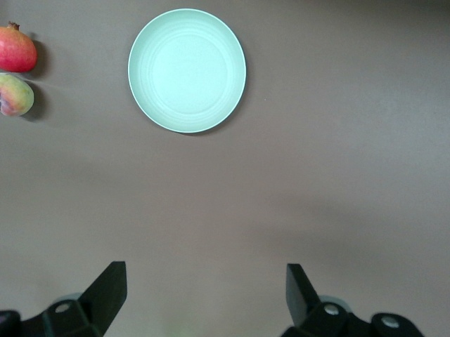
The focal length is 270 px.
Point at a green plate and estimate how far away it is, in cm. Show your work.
Location: (188, 69)
Edges: (127, 70), (246, 70)
Size in pixels = 246 - 127 = 119 px
Physical size ≈ 23.0 cm
Distance from the camera = focal length × physical size / size in pixels = 270 × 23.0 / 119 = 52.2 cm
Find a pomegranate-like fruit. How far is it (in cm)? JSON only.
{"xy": [15, 49], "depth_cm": 49.4}
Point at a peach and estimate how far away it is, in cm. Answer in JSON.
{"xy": [14, 95], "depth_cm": 51.0}
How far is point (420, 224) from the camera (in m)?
0.564
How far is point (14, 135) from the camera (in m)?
0.585
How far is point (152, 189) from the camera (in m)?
0.587
